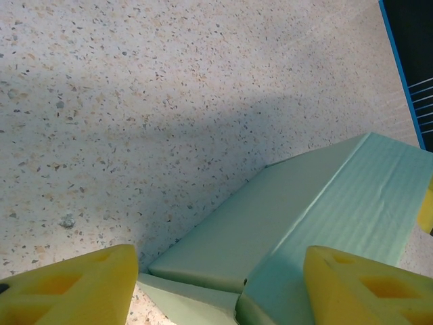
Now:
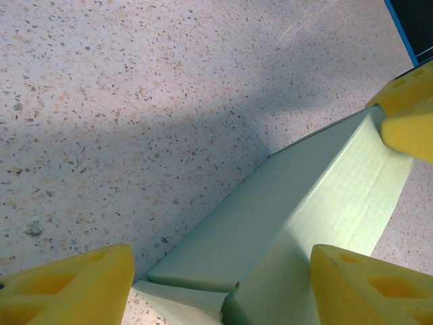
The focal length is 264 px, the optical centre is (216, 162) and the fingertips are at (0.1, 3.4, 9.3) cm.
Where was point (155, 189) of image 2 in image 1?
[174, 193]
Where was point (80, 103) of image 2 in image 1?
[114, 106]
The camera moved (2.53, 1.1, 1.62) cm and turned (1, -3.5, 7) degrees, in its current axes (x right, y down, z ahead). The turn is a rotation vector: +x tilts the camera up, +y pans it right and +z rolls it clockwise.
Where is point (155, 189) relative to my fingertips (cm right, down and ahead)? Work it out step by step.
Match in image 1: (174, 193)
Lens distortion: small
With the camera's turn undone = (174, 193) rotated by (-1, 3.5, -7) degrees = (195, 201)
Disparity in x = 195 - 155 = 40 px
Pixels from centre = 195 - 216 = -21 px
Depth = (focal length · move right - pixels from centre · move ahead) / disparity = (264 · 2.53 - (-21) · 1.62) / 40 = (667.92 - (-34.02)) / 40 = 701.94 / 40 = 17.5 cm
Right of the camera = (x - centre x) · depth / focal length = (155 - 216) · 17.5 / 264 = -4.0 cm
Down from the camera = (y - centre y) · depth / focal length = (189 - 162) · 17.5 / 264 = 1.8 cm
From the fingertips = (right, down, depth) - fingertips = (-4.0, 1.8, 17.5) - (0.1, 3.4, 9.3) = (-4.1, -1.6, 8.2) cm
If I closed now, would that point be between the fingertips? no
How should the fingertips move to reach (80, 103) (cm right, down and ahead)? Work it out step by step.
Match in image 1: (114, 106)
Lens distortion: small
With the camera's turn undone = (114, 106) rotated by (-1, 3.5, -7) degrees = (127, 123)
Disparity in x = 127 - 80 = 47 px
Pixels from centre = 127 - 216 = -89 px
Depth = (focal length · move right - pixels from centre · move ahead) / disparity = (264 · 2.53 - (-89) · 1.62) / 47 = (667.92 - (-144.18)) / 47 = 812.1 / 47 = 17.3 cm
Right of the camera = (x - centre x) · depth / focal length = (80 - 216) · 17.3 / 264 = -8.9 cm
Down from the camera = (y - centre y) · depth / focal length = (103 - 162) · 17.3 / 264 = -3.9 cm
From the fingertips = (right, down, depth) - fingertips = (-8.9, -3.9, 17.3) - (0.1, 3.4, 9.3) = (-9.0, -7.3, 8.0) cm
If I closed now, would that point be between the fingertips? no
